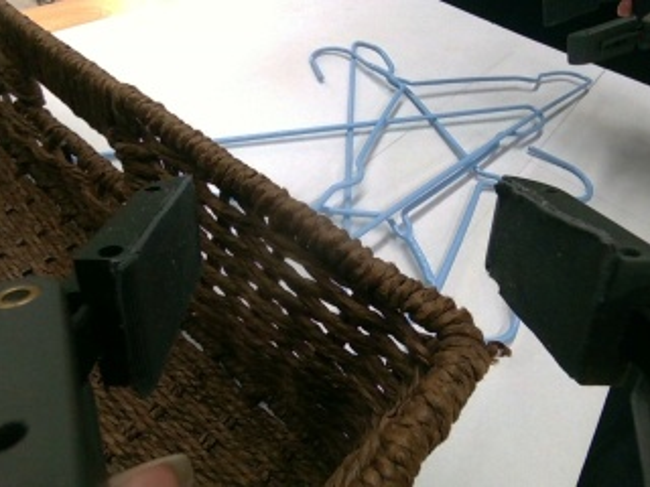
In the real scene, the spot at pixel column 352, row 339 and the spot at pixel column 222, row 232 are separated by 59 mm, point to point.
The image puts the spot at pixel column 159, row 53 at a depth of 386 mm.
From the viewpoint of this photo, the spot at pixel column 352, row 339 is 132 mm away.
